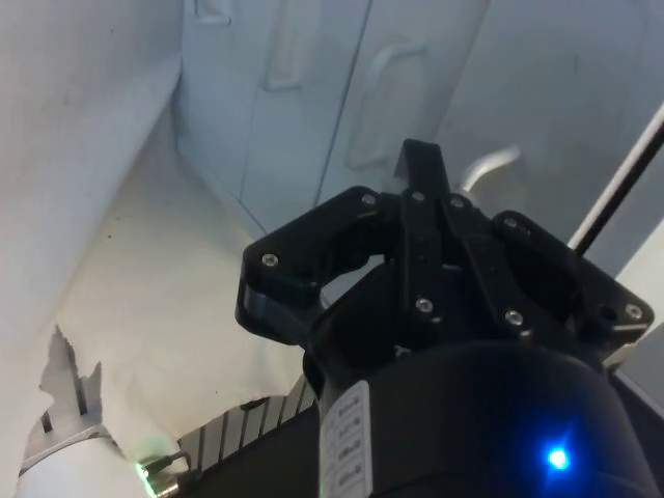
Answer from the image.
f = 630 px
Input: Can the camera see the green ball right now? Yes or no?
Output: No
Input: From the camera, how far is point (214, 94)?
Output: 17.8 inches
